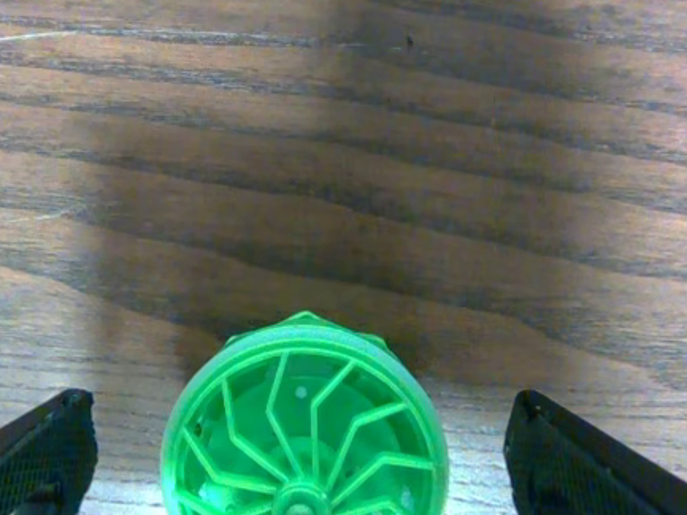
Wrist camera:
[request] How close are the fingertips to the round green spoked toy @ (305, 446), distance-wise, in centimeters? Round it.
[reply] 1
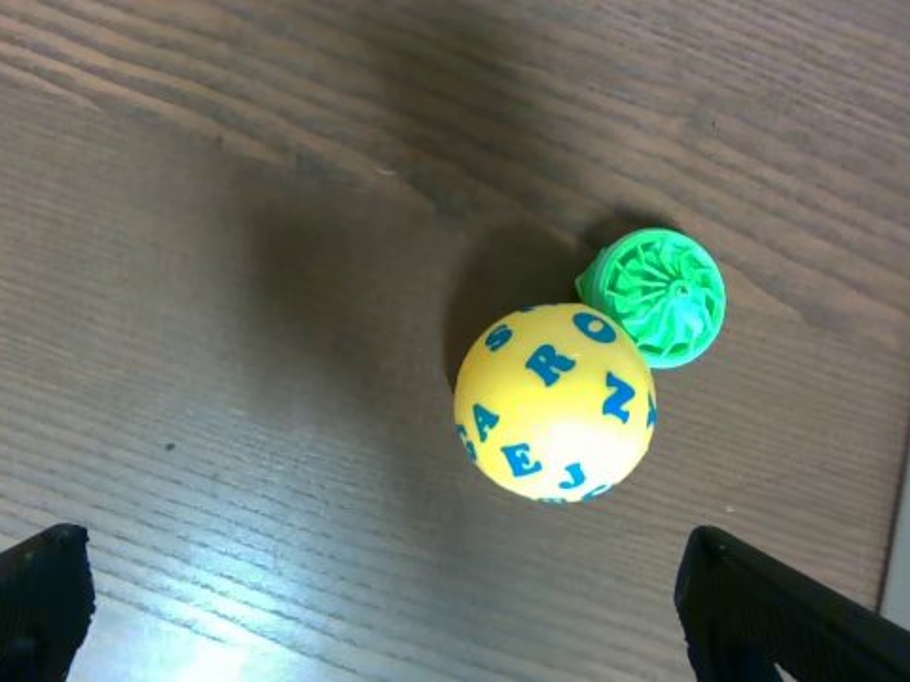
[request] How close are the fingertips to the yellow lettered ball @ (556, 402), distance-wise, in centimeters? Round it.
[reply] 10
